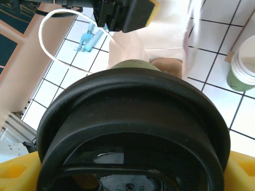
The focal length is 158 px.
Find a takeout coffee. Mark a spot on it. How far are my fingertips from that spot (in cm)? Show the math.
Where the fingertips would meet: at (130, 155), depth ~ 9.3 cm
Takeout coffee: at (131, 131), depth ~ 5.5 cm
Forward = object depth - fingertip depth = 5.5 - 9.3 = -3.8 cm
Right of the fingertips ~ -0.1 cm
Down from the fingertips ~ -2.2 cm
Total distance = sqrt(forward**2 + right**2 + down**2) = sqrt((-3.8)**2 + (-0.1)**2 + (-2.2)**2) = 4.4 cm
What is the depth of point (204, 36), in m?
0.493
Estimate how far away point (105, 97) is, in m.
0.065
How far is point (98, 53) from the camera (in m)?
0.615
